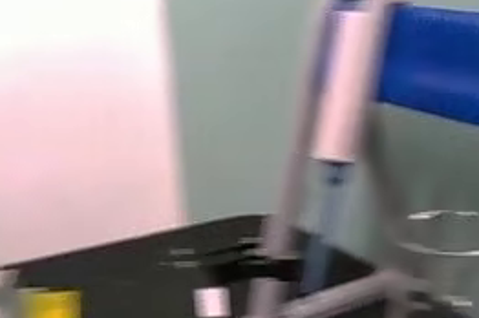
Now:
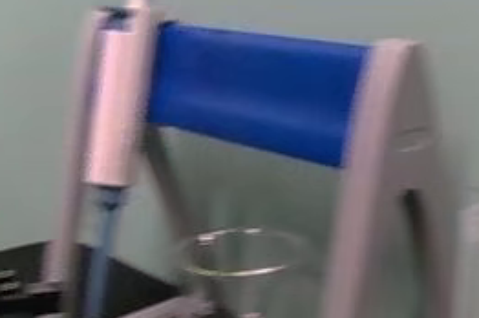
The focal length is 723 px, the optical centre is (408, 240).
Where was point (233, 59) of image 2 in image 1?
[468, 39]
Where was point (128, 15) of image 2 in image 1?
out of view
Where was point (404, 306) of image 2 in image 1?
out of view
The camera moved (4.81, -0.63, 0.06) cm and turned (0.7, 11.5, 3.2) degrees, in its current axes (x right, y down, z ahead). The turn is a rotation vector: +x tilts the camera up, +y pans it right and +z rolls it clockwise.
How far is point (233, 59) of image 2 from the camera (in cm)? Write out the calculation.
In image 1: (468, 39)
Lens distortion: small
Corrected for the turn = (468, 39) rotated by (-0.7, -11.5, -3.2) degrees = (311, 49)
Parallax in x = 311 - 233 = 78 px
Pixels from centre = 311 - 408 = -97 px
Depth = (focal length × move right - pixels from centre × move ahead) / parallax = (723 × 4.81 - (-97) × 0.06) / 78 = (3477.63 - (-5.82)) / 78 = 3483.45 / 78 = 44.7 cm
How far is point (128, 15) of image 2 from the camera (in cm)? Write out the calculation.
In image 1: out of view, so can't triangulate
Estimated depth ≈ 46.4 cm
